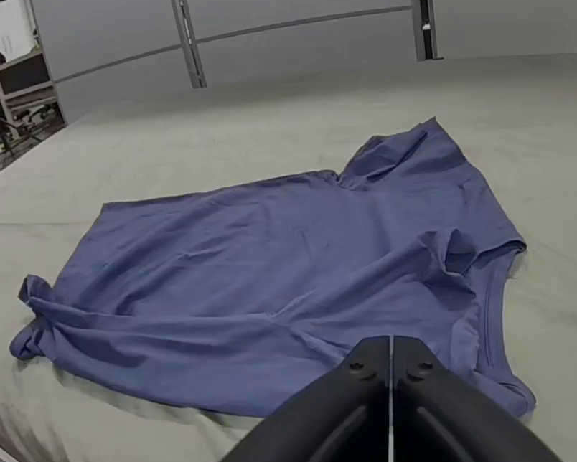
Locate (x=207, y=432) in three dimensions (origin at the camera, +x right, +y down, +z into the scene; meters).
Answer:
(-0.075, 0.171, 0.325)

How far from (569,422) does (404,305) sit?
183 mm

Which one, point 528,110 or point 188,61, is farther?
point 188,61

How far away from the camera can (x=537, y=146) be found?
53.3cm

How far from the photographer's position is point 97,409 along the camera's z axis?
37.3 centimetres

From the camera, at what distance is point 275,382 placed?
0.349m

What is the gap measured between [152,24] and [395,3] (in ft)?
3.553

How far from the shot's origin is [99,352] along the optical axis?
425mm

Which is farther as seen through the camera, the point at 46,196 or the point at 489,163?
the point at 46,196

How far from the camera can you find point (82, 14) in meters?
1.727

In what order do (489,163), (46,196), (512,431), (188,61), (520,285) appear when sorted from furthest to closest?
(188,61) → (46,196) → (489,163) → (520,285) → (512,431)

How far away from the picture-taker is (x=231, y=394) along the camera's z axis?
349 millimetres

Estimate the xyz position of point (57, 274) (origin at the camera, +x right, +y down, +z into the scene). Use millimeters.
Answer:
(-360, 75, 581)

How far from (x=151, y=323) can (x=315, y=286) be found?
0.187m

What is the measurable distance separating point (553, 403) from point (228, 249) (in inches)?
15.82

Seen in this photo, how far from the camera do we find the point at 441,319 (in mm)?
343

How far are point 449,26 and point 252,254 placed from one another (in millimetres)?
1299

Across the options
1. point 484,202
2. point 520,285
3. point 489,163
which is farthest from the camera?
point 489,163

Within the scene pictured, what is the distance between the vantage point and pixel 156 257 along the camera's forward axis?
1.797ft

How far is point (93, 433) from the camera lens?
35.2 centimetres

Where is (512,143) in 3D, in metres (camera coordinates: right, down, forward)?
(0.349, -0.133, 0.560)

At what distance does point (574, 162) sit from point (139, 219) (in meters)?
0.672

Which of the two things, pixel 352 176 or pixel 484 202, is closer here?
pixel 484 202
